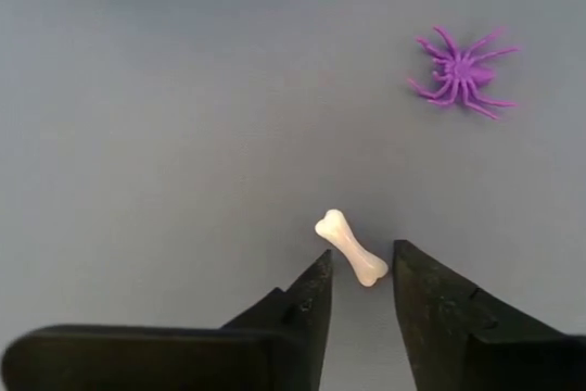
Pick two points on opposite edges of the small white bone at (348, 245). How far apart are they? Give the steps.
Actual size ~ 2.4 cm
Edge pixels: (324, 217), (378, 278)
Size in the image = sqrt((378 - 324)**2 + (278 - 217)**2) = 81 px
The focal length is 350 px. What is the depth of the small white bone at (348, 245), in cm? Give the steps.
Depth = focal length * actual size / size in the image = 350 * 2.4 / 81 = 10.4 cm
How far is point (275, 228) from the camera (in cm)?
10.6
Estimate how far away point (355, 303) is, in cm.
10.6
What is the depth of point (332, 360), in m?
0.106
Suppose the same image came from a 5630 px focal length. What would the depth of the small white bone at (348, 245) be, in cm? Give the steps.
Depth = focal length * actual size / size in the image = 5630 * 2.4 / 81 = 166.8 cm
